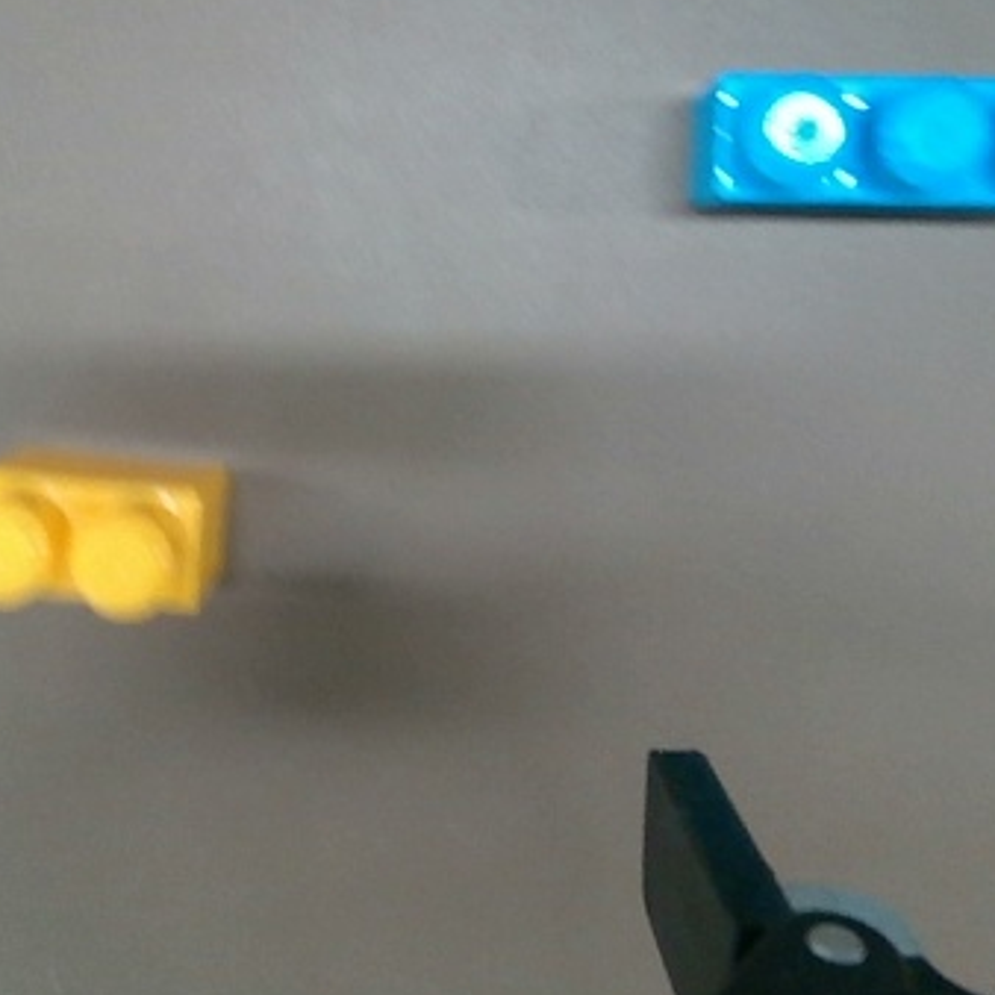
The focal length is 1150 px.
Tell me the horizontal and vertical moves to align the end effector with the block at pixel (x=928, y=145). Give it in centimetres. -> Right: 13.5 cm / up: 9.9 cm.
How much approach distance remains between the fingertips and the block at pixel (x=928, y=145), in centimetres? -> ~10.6 cm.
